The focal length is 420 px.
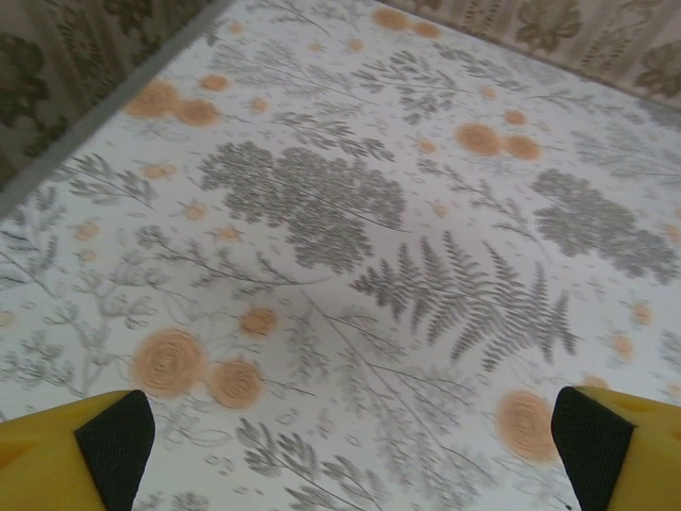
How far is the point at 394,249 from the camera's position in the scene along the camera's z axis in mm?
298

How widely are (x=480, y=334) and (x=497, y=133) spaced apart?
0.655 ft

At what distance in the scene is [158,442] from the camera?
216mm

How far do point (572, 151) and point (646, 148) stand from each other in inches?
3.33

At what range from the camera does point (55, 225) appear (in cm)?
26.9

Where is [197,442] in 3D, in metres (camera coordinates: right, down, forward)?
(-0.078, 0.099, 0.219)

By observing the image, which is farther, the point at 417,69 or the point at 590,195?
the point at 417,69

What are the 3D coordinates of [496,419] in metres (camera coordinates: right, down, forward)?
(0.092, 0.098, 0.248)

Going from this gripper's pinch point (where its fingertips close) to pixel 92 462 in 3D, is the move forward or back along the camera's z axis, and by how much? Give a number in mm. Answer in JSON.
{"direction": "back", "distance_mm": 20}

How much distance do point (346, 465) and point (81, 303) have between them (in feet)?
0.595

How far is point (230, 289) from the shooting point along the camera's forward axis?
0.868 feet

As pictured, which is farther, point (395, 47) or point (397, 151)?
point (395, 47)

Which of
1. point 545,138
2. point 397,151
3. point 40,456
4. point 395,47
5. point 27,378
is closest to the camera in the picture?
point 40,456

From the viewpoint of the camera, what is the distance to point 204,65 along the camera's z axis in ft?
1.197

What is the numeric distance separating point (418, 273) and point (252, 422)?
0.474 ft

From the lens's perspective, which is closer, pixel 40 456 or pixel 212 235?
pixel 40 456

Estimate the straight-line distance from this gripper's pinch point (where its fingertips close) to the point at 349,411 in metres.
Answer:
0.154

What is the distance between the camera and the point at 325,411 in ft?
0.775

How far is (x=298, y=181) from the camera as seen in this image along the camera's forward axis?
31.6 cm

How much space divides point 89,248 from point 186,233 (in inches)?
2.36

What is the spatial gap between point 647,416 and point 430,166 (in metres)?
0.290

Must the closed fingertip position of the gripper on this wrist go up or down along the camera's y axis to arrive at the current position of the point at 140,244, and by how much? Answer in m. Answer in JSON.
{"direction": "up", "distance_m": 0.042}

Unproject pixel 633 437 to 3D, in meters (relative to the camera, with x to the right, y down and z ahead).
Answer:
(0.048, 0.030, 0.068)

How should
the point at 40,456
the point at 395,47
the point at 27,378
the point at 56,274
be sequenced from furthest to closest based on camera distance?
the point at 395,47
the point at 56,274
the point at 27,378
the point at 40,456

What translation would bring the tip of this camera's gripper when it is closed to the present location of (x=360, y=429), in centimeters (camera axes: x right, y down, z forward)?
(0.7, 6.4, 14.0)

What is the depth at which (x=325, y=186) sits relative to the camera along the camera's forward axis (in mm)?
317

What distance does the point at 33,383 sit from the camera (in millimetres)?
221
